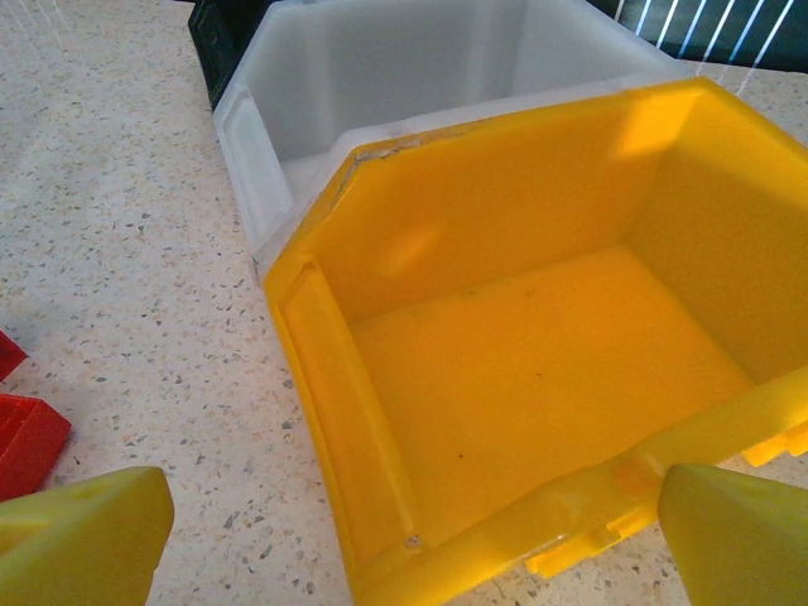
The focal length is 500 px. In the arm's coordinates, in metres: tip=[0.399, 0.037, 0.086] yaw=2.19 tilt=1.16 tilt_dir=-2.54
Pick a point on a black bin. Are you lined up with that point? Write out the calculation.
Black bin: pixel (221, 32)
Spot straight below the gripper: (408, 540)
Offset right in the image: about -0.108 m
Offset up in the image: about 0.277 m
Image right, in the arm's axes = (cos(yaw), sin(yaw)) = (cos(2.19), sin(2.19)) = (-0.580, 0.814)
Image up, in the arm's axes = (-sin(yaw), cos(yaw)) = (-0.814, -0.580)
Move = offset right * image right + offset up * image up = -0.108 * (-0.580, 0.814) + 0.277 * (-0.814, -0.580) = (-0.163, -0.249) m
Target = tip + move = (0.399, 0.037) + (-0.163, -0.249) = (0.236, -0.212) m
Length of the move = sqrt((-0.163)^2 + (-0.249)^2) = 0.298 m
Lined up (within 0.02 m)? 0.298 >= 0.02, so no
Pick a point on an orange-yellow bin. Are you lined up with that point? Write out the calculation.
Orange-yellow bin: pixel (544, 366)
Spot straight below the gripper: (408, 540)
Offset right in the image: about 0.056 m
Offset up in the image: about 0.075 m
Image right, in the arm's axes = (cos(yaw), sin(yaw)) = (cos(2.19), sin(2.19)) = (-0.580, 0.814)
Image up, in the arm's axes = (-sin(yaw), cos(yaw)) = (-0.814, -0.580)
Move = offset right * image right + offset up * image up = 0.056 * (-0.580, 0.814) + 0.075 * (-0.814, -0.580) = (-0.094, 0.002) m
Target = tip + move = (0.399, 0.037) + (-0.094, 0.002) = (0.305, 0.039) m
Length of the move = sqrt((-0.094)^2 + 0.002^2) = 0.094 m
Lined up (within 0.02 m)? 0.094 >= 0.02, so no
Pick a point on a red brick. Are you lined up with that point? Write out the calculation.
Red brick: pixel (23, 436)
Spot straight below the gripper: (408, 540)
Offset right in the image: about -0.120 m
Offset up in the image: about 0.035 m
Image right, in the arm's axes = (cos(yaw), sin(yaw)) = (cos(2.19), sin(2.19)) = (-0.580, 0.814)
Image up, in the arm's axes = (-sin(yaw), cos(yaw)) = (-0.814, -0.580)
Move = offset right * image right + offset up * image up = -0.120 * (-0.580, 0.814) + 0.035 * (-0.814, -0.580) = (0.041, -0.118) m
Target = tip + move = (0.399, 0.037) + (0.041, -0.118) = (0.440, -0.081) m
Length of the move = sqrt(0.041^2 + (-0.118)^2) = 0.125 m
Lined up (within 0.02 m)? 0.125 >= 0.02, so no
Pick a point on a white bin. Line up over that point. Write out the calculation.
White bin: pixel (417, 76)
Spot straight below the gripper: (408, 540)
Offset right in the image: about 0.007 m
Offset up in the image: about 0.238 m
Image right, in the arm's axes = (cos(yaw), sin(yaw)) = (cos(2.19), sin(2.19)) = (-0.580, 0.814)
Image up, in the arm's axes = (-sin(yaw), cos(yaw)) = (-0.814, -0.580)
Move = offset right * image right + offset up * image up = 0.007 * (-0.580, 0.814) + 0.238 * (-0.814, -0.580) = (-0.198, -0.132) m
Target = tip + move = (0.399, 0.037) + (-0.198, -0.132) = (0.201, -0.095) m
Length of the move = sqrt((-0.198)^2 + (-0.132)^2) = 0.238 m
Already lined up (within 0.02 m)? 0.238 >= 0.02, so no
